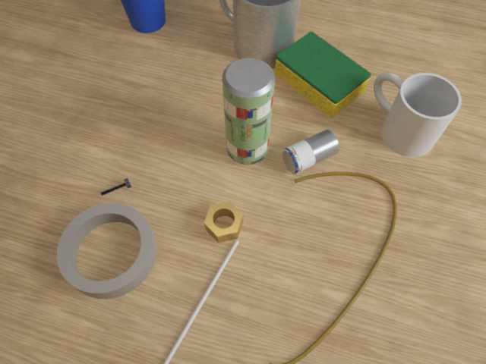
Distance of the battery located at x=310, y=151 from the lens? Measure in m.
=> 0.503 m.
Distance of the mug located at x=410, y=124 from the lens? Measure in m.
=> 0.488 m.
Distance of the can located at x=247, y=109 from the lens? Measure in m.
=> 0.431 m.
